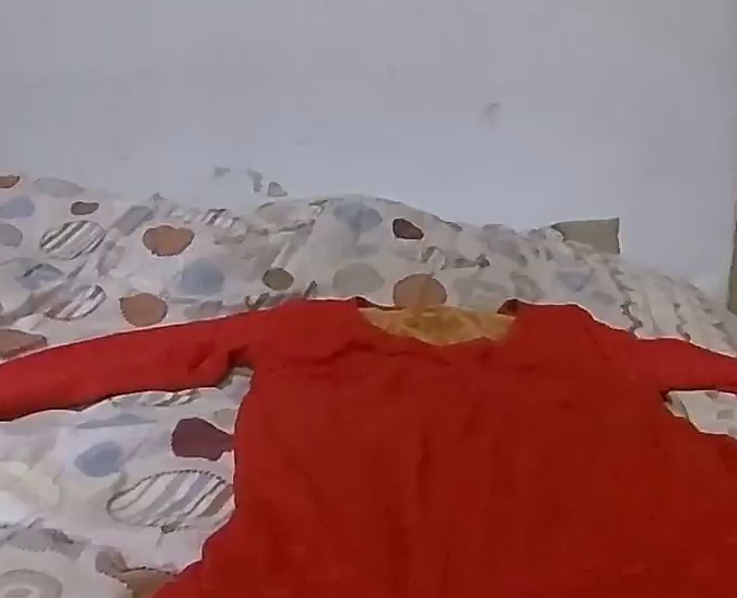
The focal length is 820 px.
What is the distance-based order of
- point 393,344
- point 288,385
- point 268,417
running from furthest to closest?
point 393,344 → point 288,385 → point 268,417

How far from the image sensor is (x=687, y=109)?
5.902ft

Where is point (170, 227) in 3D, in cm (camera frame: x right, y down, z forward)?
(-23.1, -8.7, 93.6)

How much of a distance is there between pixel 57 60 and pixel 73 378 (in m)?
1.421

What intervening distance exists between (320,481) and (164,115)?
1.520 meters

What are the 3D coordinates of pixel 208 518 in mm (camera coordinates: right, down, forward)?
(-93, 128, 455)

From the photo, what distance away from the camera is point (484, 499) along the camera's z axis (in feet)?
1.490

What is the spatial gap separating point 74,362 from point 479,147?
1.337 metres

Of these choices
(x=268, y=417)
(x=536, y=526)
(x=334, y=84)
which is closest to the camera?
(x=536, y=526)

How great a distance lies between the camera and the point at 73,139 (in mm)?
1817

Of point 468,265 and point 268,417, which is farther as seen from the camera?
point 468,265

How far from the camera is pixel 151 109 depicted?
5.931 ft

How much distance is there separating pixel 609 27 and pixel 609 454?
5.009ft

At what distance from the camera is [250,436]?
0.519m

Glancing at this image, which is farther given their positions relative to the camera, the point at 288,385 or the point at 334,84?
the point at 334,84

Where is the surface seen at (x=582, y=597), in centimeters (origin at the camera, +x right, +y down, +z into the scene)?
(10.4, 13.6, 35.5)

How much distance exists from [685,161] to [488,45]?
531mm

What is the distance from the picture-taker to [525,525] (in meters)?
0.424

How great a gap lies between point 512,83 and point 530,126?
0.105m

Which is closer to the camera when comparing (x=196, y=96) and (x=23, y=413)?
(x=23, y=413)

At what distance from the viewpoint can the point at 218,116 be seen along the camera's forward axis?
5.944 feet

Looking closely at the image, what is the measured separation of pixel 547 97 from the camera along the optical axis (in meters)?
1.804

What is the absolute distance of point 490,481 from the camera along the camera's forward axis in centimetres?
47.4
